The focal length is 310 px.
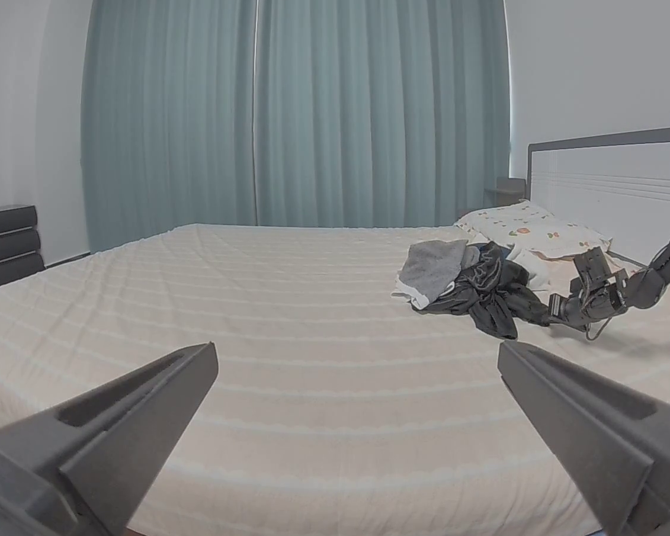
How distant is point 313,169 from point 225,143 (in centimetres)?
64.3

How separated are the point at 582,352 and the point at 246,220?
6.508 ft

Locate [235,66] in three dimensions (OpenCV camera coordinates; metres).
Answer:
(-0.703, -1.326, 1.736)

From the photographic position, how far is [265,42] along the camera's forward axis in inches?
65.52

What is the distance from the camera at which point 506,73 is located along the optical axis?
1548 mm

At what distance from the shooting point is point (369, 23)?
155.0 cm

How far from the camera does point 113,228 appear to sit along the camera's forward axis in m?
2.276

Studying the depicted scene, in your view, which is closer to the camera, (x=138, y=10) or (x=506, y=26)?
(x=506, y=26)

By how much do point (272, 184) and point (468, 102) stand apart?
1.414 m

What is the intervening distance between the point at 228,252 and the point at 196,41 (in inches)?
66.12

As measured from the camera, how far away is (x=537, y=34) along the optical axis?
111.6 cm

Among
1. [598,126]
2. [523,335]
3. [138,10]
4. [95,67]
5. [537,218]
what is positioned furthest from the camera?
[95,67]

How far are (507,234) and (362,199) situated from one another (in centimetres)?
106.4

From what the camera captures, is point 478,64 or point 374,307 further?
point 478,64

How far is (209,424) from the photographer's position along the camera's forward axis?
40.4 centimetres

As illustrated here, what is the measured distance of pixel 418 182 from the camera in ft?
6.120

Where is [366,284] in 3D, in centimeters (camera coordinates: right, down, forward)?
(8.9, 4.9, 88.6)

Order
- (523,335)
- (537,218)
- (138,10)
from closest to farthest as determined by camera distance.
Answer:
(523,335) → (537,218) → (138,10)

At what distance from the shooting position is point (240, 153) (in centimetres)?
193.1

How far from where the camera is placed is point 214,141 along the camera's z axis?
1937 millimetres

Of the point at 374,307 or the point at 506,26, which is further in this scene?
the point at 506,26

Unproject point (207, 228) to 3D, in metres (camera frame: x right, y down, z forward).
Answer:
(-0.728, -0.205, 1.681)

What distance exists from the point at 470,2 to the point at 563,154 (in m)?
1.286
